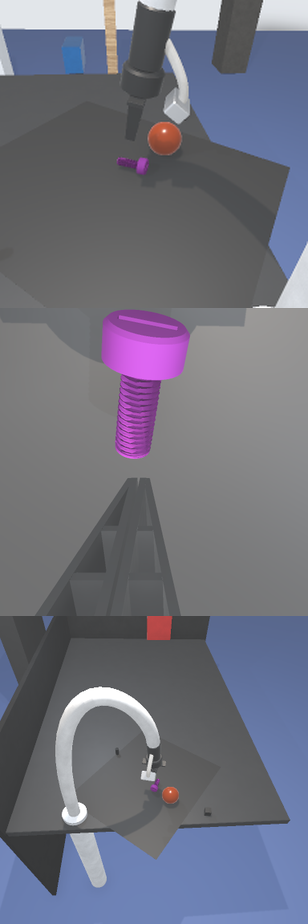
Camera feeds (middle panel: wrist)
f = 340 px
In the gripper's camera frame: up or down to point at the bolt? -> Up
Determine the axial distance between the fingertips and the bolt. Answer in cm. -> Approx. 3.9 cm
